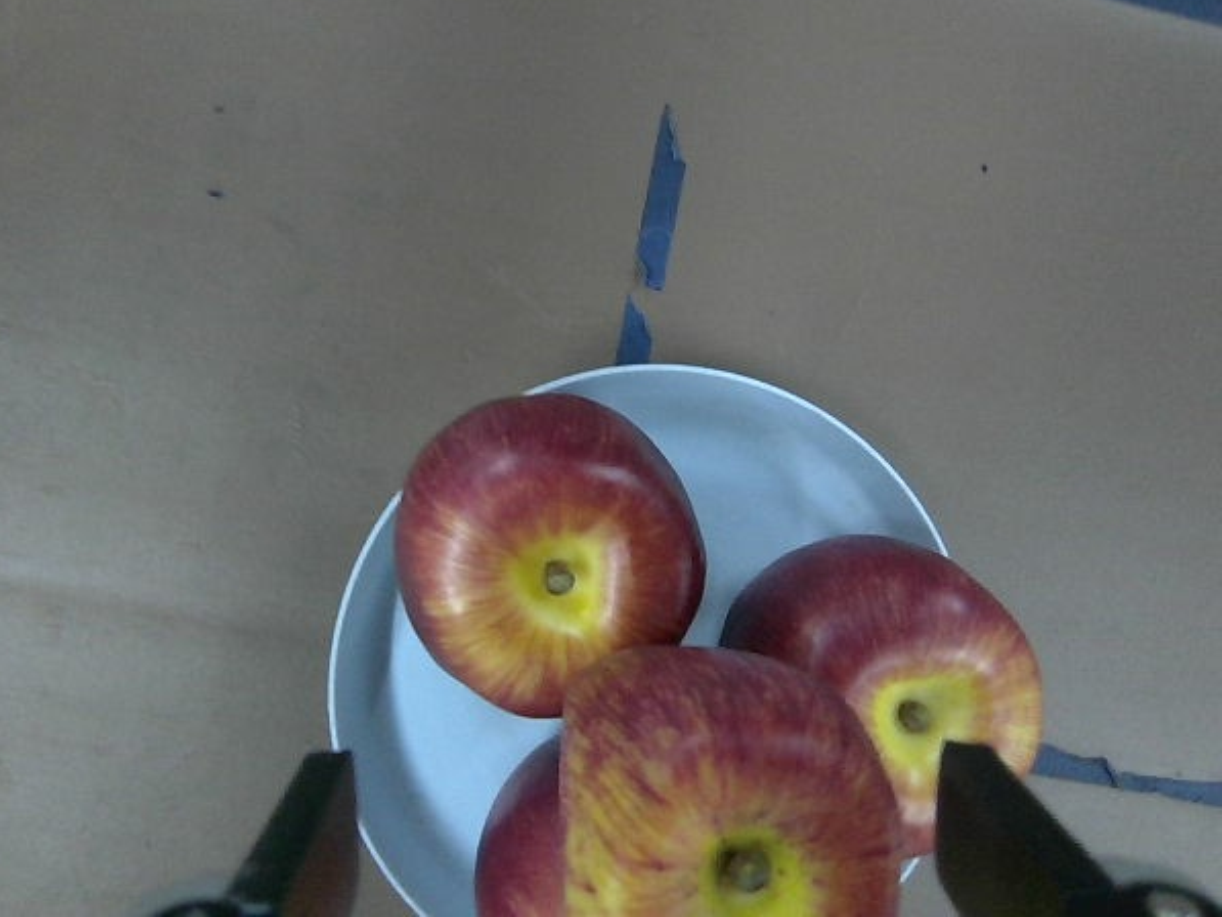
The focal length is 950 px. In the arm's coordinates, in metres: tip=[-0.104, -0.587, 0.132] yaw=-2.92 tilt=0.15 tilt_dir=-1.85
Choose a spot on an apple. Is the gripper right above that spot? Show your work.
Apple: at (547, 529)
Spot straight below the gripper: (642, 770)
Gap right in the image ≈ -0.013 m
Gap up in the image ≈ 0.038 m
Image right, in the arm's axes = (cos(yaw), sin(yaw)) = (cos(-2.92), sin(-2.92)) = (-0.976, -0.220)
Image up, in the arm's axes = (-sin(yaw), cos(yaw)) = (0.220, -0.976)
Move = gap right × image right + gap up × image up = -0.013 × (-0.976, -0.220) + 0.038 × (0.220, -0.976) = (0.021, -0.034) m
Goal = tip + move = (-0.104, -0.587) + (0.021, -0.034) = (-0.083, -0.621) m
Length of the move = √(0.021² + (-0.034)²) = 0.040 m
Lined up (within 0.02 m)? 0.040 ≥ 0.02, so no
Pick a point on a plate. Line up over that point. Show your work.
Plate: at (778, 475)
Spot straight below the gripper: (642, 770)
Gap right in the image ≈ 0.057 m
Gap up in the image ≈ 0.047 m
Image right, in the arm's axes = (cos(yaw), sin(yaw)) = (cos(-2.92), sin(-2.92)) = (-0.976, -0.220)
Image up, in the arm's axes = (-sin(yaw), cos(yaw)) = (0.220, -0.976)
Move = gap right × image right + gap up × image up = 0.057 × (-0.976, -0.220) + 0.047 × (0.220, -0.976) = (-0.045, -0.058) m
Goal = tip + move = (-0.104, -0.587) + (-0.045, -0.058) = (-0.149, -0.645) m
Length of the move = √((-0.045)² + (-0.058)²) = 0.073 m
Lined up already (within 0.02 m)? 0.073 ≥ 0.02, so no
